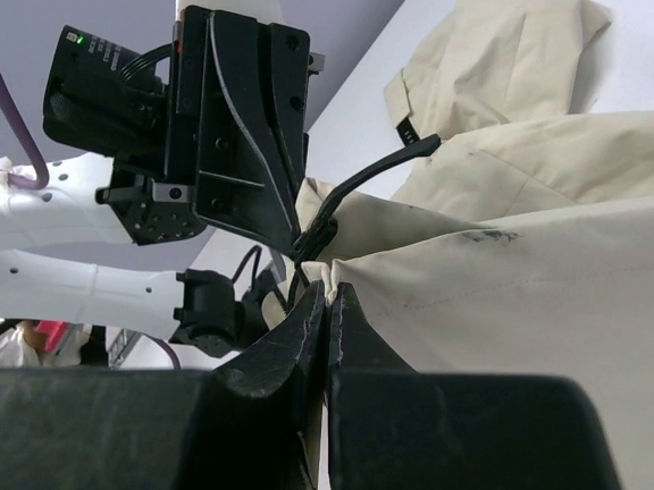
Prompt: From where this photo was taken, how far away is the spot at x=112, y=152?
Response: Approximately 26.3 centimeters

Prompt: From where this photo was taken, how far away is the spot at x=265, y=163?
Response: Approximately 18.5 centimeters

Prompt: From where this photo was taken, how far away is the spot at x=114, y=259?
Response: Approximately 77.4 centimeters

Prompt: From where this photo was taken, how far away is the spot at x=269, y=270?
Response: Approximately 65.3 centimeters

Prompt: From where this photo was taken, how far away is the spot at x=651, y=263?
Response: Approximately 17.7 centimeters

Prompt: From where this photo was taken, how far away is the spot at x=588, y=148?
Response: Approximately 32.8 centimeters

